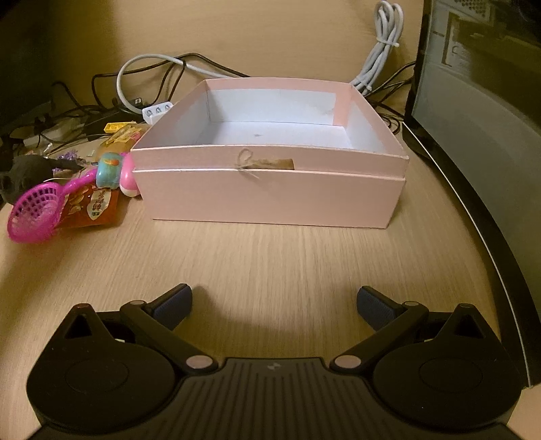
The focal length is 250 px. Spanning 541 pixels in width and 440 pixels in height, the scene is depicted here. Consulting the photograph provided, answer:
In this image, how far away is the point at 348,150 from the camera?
145 millimetres

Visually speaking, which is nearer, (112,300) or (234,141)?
(112,300)

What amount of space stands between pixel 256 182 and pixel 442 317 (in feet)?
0.432

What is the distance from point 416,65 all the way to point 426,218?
211 mm

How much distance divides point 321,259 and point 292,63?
30.9 cm

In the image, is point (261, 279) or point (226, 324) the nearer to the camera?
point (226, 324)

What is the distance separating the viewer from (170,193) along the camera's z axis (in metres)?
0.172

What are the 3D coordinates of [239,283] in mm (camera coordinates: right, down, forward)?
(-21, 36, 157)

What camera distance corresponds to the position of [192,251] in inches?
6.80

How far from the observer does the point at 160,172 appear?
0.521 ft

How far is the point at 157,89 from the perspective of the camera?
0.353 metres

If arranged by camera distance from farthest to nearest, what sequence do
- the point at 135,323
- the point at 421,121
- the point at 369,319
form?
the point at 421,121 → the point at 369,319 → the point at 135,323

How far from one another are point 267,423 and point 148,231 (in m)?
0.182

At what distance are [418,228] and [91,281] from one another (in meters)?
0.269

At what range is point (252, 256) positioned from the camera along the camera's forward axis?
171 millimetres

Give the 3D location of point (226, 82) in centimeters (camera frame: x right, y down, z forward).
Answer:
(-6.0, -18.1, 27.4)

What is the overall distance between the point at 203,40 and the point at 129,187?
0.893 ft

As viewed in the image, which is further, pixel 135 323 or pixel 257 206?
pixel 257 206

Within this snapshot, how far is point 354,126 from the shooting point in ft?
0.849

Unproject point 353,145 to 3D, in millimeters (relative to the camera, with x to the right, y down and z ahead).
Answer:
(91, -92, 265)

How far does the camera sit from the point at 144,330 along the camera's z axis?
6.6 cm

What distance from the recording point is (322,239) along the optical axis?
0.181m

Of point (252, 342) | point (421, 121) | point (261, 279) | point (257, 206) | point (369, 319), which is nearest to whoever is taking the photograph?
point (369, 319)
